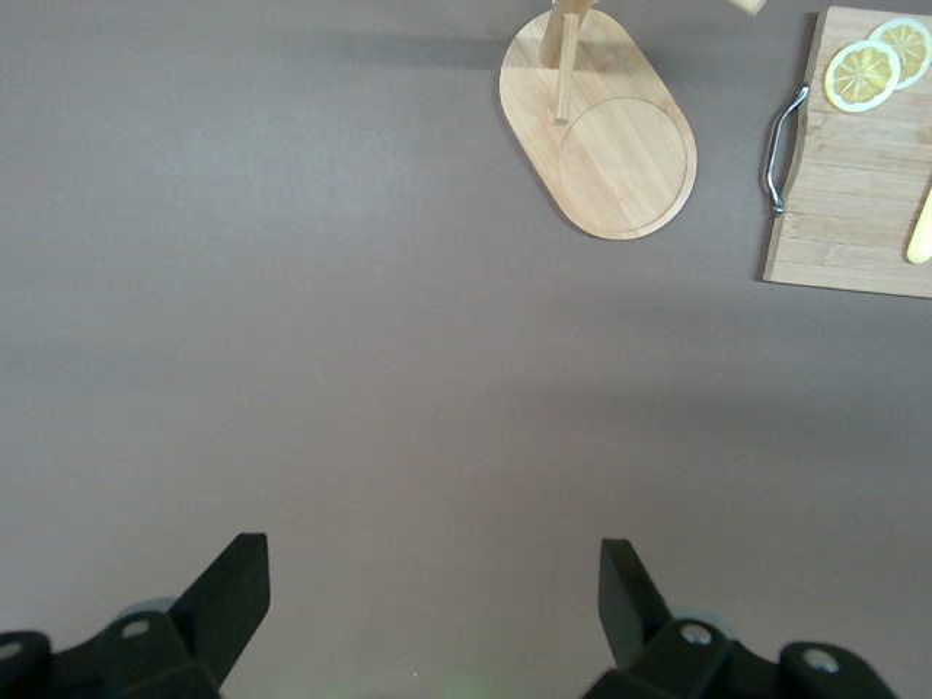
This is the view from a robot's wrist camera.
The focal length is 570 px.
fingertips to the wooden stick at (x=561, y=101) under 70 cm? yep
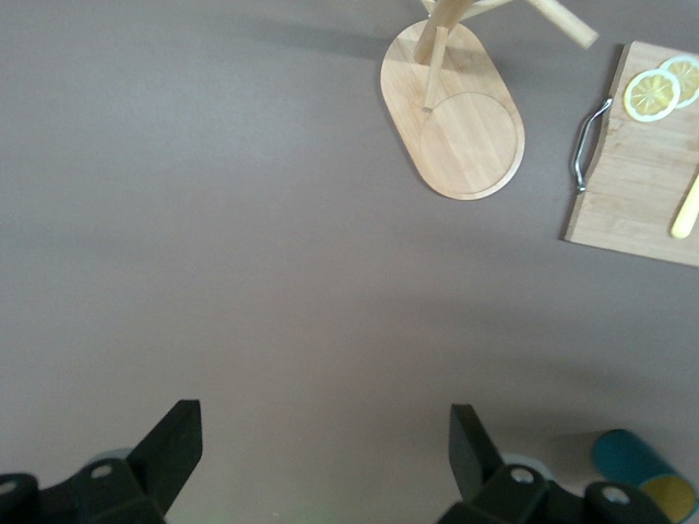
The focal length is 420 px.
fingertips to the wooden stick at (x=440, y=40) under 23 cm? nope
